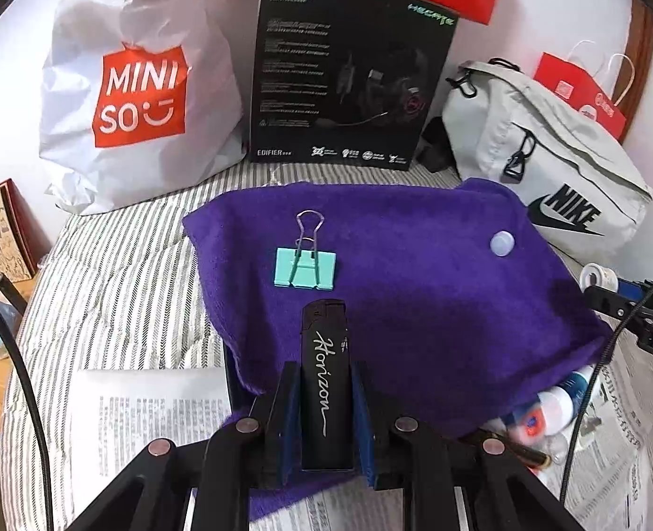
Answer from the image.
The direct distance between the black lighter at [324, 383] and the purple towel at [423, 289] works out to 13.9 cm.
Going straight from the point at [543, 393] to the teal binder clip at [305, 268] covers 19.7 cm.
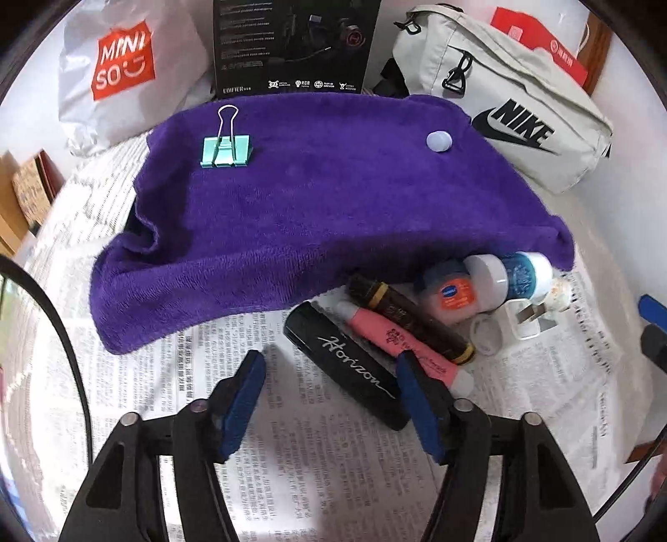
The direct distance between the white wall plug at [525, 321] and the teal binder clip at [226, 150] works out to 24.8 cm.
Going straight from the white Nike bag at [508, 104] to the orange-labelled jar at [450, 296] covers 29.6 cm.
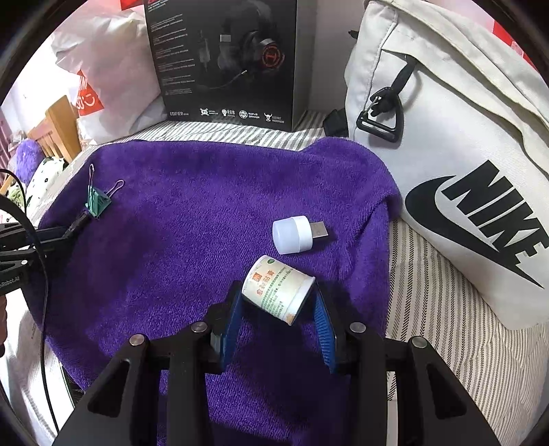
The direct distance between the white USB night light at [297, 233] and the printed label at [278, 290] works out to 4.0 cm.
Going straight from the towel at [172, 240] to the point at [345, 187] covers 13.4 cm.
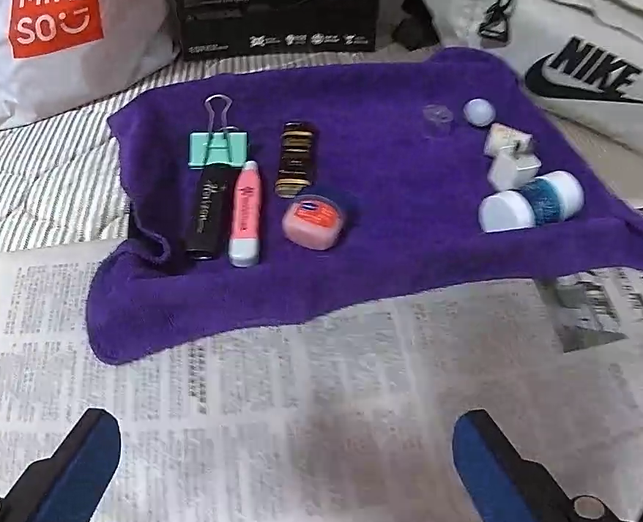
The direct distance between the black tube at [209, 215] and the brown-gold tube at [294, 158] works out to 7.7 cm.
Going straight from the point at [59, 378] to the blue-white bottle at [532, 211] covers 30.2 cm.
